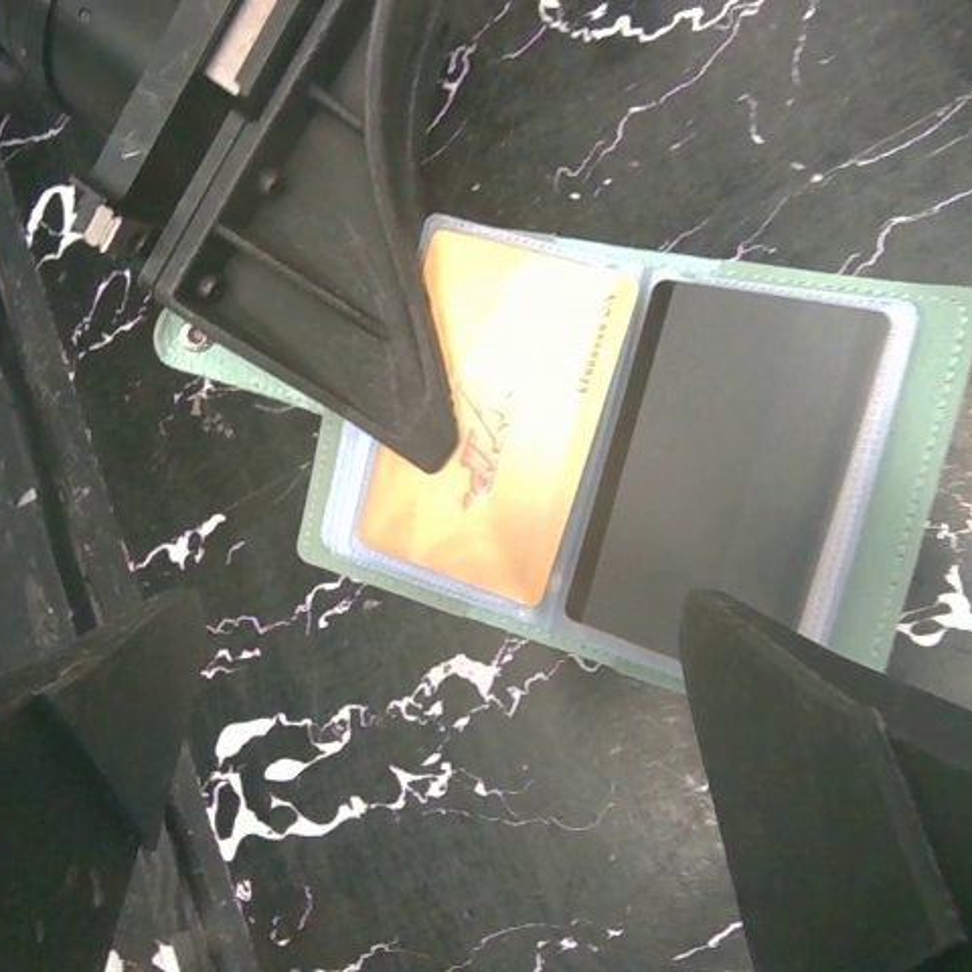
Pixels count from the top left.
(1) Moving the gripper 0.031 m ahead, are its fingertips left short of the dark grey rectangular credit card at (744,399)?
(A) No (B) Yes
Solution: (B)
(2) Judging by the picture, is the gripper right of the orange-gold credit card at (529,308) or left of it?
(A) right (B) left
Solution: (B)
(3) Getting the orange-gold credit card at (529,308) to the dark grey rectangular credit card at (744,399) means moving it which way on screen, right or left?
(A) right (B) left
Solution: (A)
(4) Suppose the gripper extends 0.2 m forward. Do the fingertips end up beyond the point level with the orange-gold credit card at (529,308)?
(A) No (B) Yes
Solution: (B)
